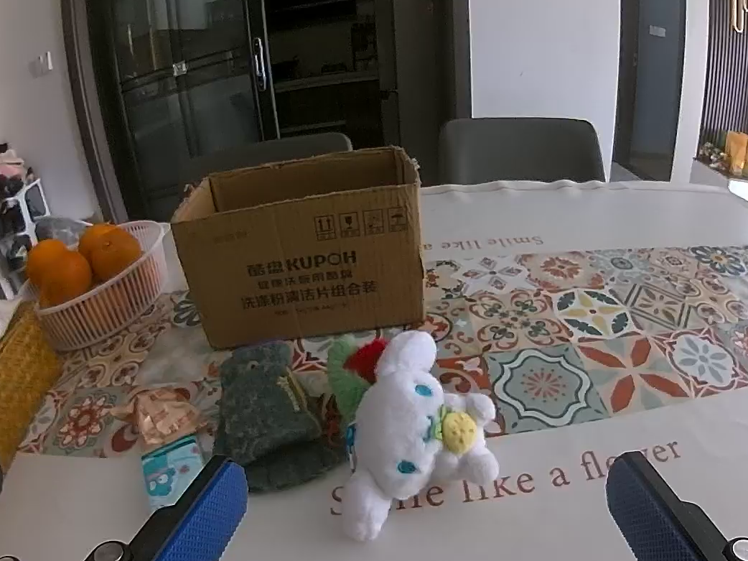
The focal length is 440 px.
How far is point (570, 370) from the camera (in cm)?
39.2
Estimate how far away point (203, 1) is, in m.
1.154
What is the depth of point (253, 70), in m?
1.344
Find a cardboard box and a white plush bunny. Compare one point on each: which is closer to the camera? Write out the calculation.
Cardboard box: pixel (293, 248), depth ≈ 37.9 cm
White plush bunny: pixel (417, 433), depth ≈ 25.9 cm
Compare the depths: 25.9 < 37.9
Closer to the camera: white plush bunny
